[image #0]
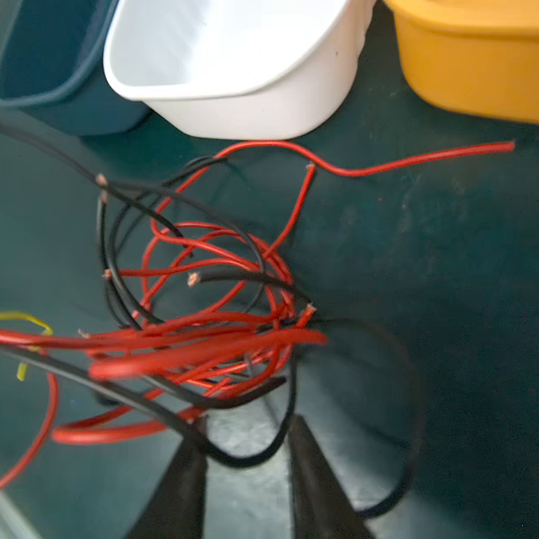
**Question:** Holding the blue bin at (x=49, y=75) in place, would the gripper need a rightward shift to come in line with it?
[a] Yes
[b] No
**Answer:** b

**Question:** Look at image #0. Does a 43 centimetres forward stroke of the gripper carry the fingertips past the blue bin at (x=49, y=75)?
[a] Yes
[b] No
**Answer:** a

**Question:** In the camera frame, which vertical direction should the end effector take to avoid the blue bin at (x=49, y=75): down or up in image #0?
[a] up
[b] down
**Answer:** b

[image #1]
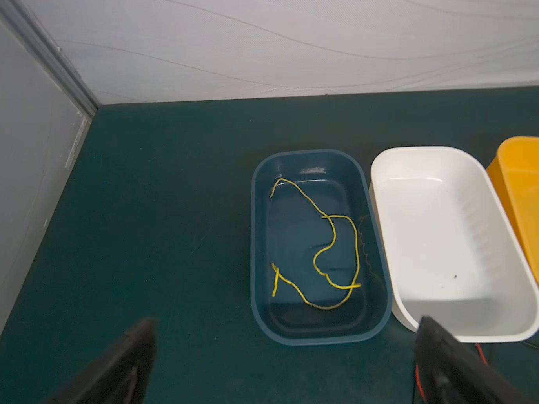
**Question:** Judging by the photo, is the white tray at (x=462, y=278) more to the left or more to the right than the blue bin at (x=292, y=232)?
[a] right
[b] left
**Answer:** a

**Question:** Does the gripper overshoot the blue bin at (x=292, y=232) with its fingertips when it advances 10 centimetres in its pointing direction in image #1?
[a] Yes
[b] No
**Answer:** b

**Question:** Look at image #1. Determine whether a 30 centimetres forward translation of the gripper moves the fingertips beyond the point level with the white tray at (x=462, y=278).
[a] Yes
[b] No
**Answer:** a

